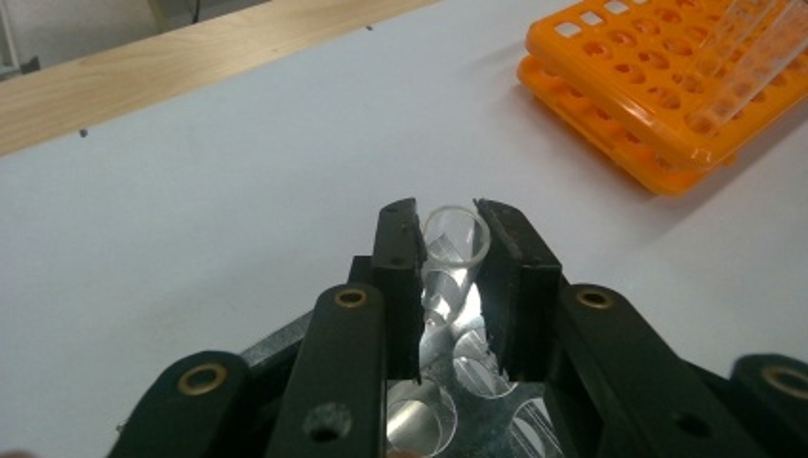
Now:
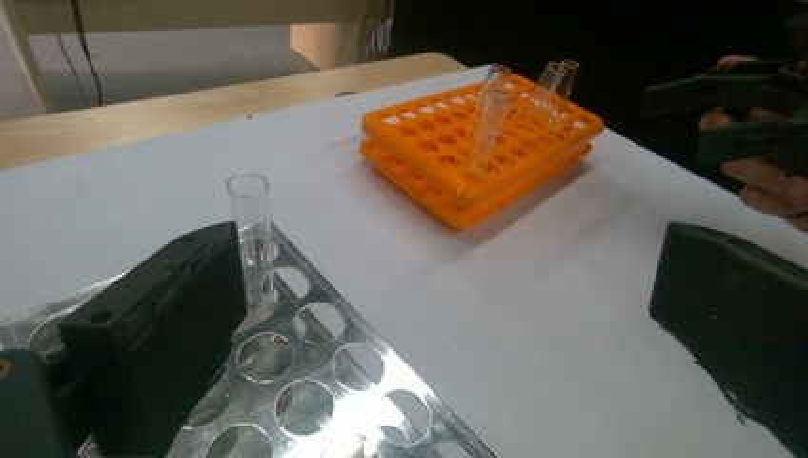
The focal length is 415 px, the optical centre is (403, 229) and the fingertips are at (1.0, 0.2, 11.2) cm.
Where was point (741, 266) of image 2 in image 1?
out of view
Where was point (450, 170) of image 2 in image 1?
[670, 117]
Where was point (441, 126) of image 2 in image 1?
[642, 37]
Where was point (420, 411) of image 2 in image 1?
out of view
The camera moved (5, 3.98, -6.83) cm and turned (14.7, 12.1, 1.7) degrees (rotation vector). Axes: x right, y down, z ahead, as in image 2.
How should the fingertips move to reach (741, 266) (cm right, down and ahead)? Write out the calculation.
In image 1: out of view, so can't triangulate
Depth ≈ 7.4 cm
Right of the camera = (x - centre x) · depth / focal length = (741 - 403) · 7.4 / 415 = 6.0 cm
Down from the camera = (y - centre y) · depth / focal length = (266 - 229) · 7.4 / 415 = 0.7 cm
Offset = (right, down, depth) - fingertips = (6.0, 0.7, 7.4) - (1.0, 0.2, 11.2) = (5.0, 0.5, -3.8) cm
Between the fingers? no
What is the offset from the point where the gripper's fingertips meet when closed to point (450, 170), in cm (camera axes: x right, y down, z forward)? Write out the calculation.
In image 1: (670, 117)
Lens distortion: small
With the camera's turn undone = (670, 117) rotated by (-14.7, -12.1, -1.7) degrees = (551, 226)
Shift in x = 551 - 450 = 101 px
Pixels from centre = 551 - 403 = 148 px
Depth = (focal length · move right - pixels from centre · move ahead) / shift = (415 · 5 - 148 · (-6.83)) / 101 = (2075 - (-1010.84)) / 101 = 3085.84 / 101 = 30.6 cm
Right of the camera = (x - centre x) · depth / focal length = (450 - 403) · 30.6 / 415 = 3.5 cm
Down from the camera = (y - centre y) · depth / focal length = (170 - 229) · 30.6 / 415 = -4.4 cm
Offset = (right, down, depth) - fingertips = (3.5, -4.4, 30.6) - (1.0, 0.2, 11.2) = (2.5, -4.6, 19.4) cm
Between the fingers? no
